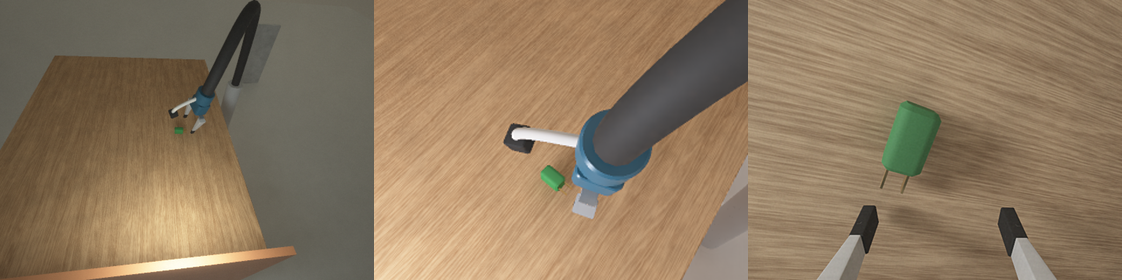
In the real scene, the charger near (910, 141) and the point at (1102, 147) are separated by 162 mm, point to point.
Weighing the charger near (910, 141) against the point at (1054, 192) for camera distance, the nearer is the charger near (910, 141).
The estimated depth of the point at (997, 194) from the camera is 148 mm.
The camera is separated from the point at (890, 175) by 128 mm.
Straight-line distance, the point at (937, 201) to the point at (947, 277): 78 mm.
